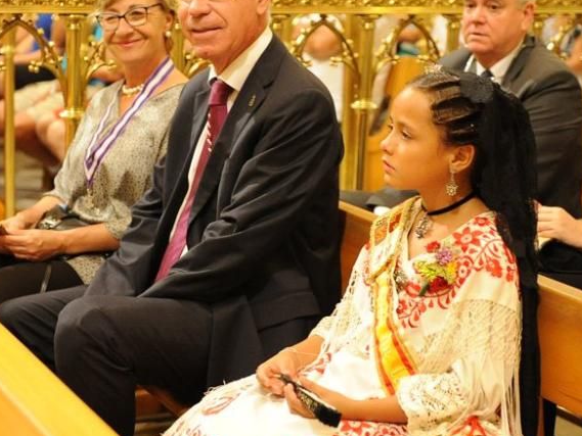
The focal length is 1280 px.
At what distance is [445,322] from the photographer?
245 centimetres

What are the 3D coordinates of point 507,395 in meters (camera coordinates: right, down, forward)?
(0.42, 0.34, 2.48)

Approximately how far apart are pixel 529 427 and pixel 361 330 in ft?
1.25

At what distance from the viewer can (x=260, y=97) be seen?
9.90 feet

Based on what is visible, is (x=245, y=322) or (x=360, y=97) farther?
(x=360, y=97)

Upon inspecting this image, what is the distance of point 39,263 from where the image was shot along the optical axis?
3.54 meters

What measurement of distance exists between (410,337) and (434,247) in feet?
0.60

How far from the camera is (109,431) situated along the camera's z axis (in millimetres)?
1702

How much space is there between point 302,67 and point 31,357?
1.34 metres

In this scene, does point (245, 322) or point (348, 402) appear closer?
point (348, 402)

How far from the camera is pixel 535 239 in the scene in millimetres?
2558

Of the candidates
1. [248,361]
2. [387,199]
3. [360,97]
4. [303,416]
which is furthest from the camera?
[360,97]

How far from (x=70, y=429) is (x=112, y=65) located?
2661mm

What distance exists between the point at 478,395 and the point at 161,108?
1494 millimetres

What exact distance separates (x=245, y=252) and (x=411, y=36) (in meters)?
3.96

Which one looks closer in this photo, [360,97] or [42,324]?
[42,324]

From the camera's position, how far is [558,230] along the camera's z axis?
10.7 feet

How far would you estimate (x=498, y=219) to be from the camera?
2.50 m

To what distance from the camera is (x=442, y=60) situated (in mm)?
4103

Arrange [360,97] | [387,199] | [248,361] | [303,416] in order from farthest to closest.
[360,97] → [387,199] → [248,361] → [303,416]

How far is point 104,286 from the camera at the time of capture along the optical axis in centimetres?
326

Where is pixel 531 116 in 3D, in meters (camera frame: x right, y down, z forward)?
(0.70, -0.29, 3.70)

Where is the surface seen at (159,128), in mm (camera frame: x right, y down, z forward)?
(-366, -250, 3530)
